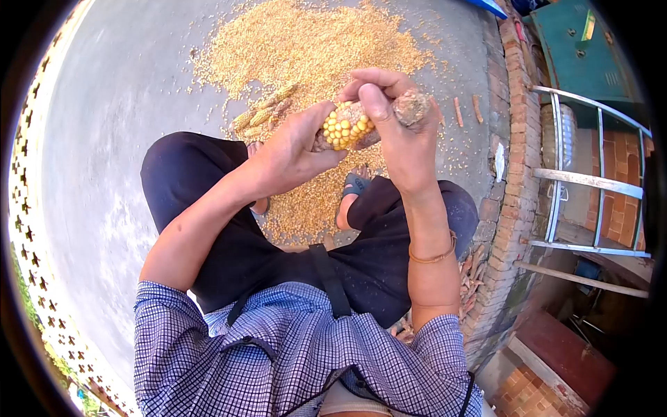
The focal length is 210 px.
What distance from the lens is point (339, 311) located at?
334 mm

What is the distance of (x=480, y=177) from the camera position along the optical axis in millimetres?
821

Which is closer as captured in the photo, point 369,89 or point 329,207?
point 369,89

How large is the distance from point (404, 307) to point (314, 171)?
0.317m

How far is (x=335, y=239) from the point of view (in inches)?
30.68

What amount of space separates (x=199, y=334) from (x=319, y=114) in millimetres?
317

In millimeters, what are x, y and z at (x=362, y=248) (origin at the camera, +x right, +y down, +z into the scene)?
(54, 81, 403)

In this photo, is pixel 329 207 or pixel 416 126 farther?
pixel 329 207

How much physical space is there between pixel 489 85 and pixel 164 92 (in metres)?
1.489

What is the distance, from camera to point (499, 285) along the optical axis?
2.766 ft

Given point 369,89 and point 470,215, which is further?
point 470,215

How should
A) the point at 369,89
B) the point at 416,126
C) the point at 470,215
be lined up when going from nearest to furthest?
the point at 369,89 → the point at 416,126 → the point at 470,215

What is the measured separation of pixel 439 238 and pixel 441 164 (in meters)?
0.666

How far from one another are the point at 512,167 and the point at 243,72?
1269mm

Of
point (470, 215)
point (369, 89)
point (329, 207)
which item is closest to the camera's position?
point (369, 89)

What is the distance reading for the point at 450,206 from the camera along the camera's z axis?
11.64 inches

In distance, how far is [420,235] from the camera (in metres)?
0.246

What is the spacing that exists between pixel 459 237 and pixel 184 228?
0.379 metres

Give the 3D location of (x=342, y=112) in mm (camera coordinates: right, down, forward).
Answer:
(8, -91, 194)

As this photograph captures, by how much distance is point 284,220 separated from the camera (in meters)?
0.743

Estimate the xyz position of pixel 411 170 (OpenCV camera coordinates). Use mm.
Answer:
(68, -31, 180)

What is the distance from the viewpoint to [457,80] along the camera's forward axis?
0.716 metres

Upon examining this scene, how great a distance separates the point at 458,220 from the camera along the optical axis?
290 millimetres
